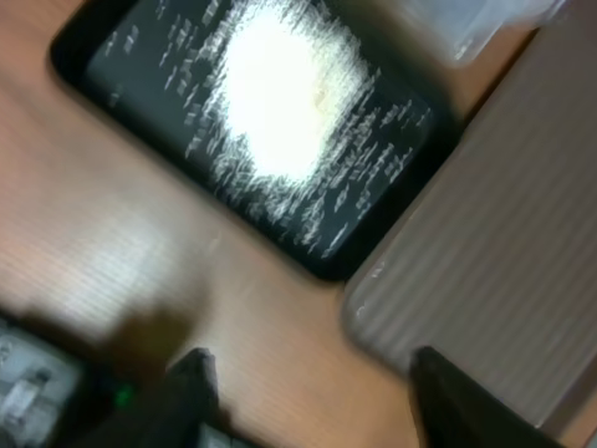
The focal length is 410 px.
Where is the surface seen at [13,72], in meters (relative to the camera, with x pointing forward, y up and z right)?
(0.302, 0.112, -0.212)

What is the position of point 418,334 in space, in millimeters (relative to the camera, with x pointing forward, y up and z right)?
(387, -106, 116)

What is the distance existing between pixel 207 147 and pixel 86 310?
167 mm

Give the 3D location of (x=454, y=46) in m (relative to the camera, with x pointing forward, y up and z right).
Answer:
(0.352, 0.157, 0.138)

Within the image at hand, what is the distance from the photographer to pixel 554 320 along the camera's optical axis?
411 mm

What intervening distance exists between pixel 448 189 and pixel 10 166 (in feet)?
1.194

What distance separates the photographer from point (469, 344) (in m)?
0.398

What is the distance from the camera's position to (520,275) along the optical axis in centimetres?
39.7

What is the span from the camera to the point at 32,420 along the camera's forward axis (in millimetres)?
297

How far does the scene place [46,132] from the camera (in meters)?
0.311

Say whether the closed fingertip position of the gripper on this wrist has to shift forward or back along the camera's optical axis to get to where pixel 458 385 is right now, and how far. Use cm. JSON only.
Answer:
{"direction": "back", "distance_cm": 2.6}

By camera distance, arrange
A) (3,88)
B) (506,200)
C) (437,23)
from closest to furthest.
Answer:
(3,88), (437,23), (506,200)

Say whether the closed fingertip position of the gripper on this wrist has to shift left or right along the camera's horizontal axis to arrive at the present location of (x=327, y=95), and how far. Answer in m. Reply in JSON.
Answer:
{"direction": "right", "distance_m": 0.023}

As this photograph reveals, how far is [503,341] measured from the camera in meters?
0.404

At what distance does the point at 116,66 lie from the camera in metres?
0.310

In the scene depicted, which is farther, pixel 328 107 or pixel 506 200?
pixel 506 200

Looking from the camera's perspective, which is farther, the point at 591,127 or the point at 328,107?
the point at 591,127

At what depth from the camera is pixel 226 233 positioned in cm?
34.5

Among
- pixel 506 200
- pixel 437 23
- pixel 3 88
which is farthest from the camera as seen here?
pixel 506 200

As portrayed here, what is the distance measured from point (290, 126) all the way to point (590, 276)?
1.141 feet

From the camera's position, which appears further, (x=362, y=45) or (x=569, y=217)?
(x=569, y=217)

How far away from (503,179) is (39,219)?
0.405 meters

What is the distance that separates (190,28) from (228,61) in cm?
3.7

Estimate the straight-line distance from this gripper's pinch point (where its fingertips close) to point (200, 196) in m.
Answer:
0.261

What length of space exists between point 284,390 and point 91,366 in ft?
0.541

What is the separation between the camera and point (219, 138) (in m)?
0.330

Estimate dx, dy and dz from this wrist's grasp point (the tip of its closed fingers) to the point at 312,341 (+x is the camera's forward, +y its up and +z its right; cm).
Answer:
(27.5, -7.4, 1.2)
